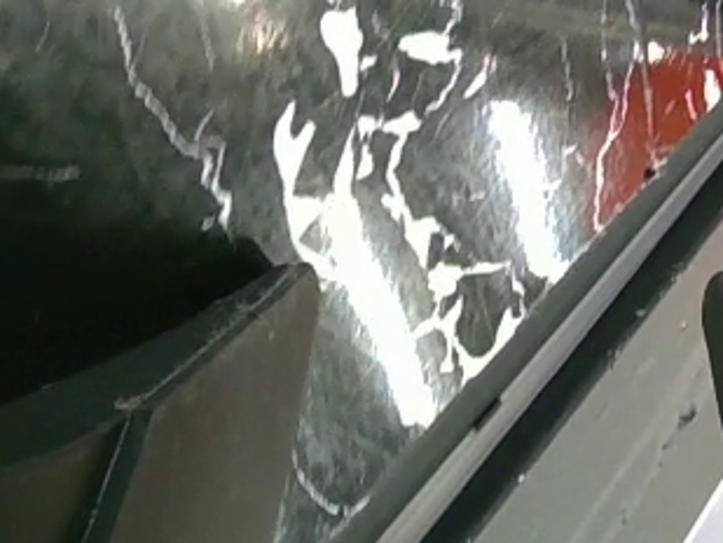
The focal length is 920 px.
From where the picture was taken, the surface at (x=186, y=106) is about thirteen centimetres away.
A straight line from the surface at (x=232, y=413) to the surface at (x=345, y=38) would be six centimetres long.
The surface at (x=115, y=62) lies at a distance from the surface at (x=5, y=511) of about seven centimetres.
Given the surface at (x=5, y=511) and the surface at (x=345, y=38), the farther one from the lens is the surface at (x=345, y=38).
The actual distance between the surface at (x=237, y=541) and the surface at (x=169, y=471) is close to three centimetres.
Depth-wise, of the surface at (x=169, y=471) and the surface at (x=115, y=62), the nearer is the surface at (x=169, y=471).
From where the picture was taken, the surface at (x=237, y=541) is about twelve centimetres away.
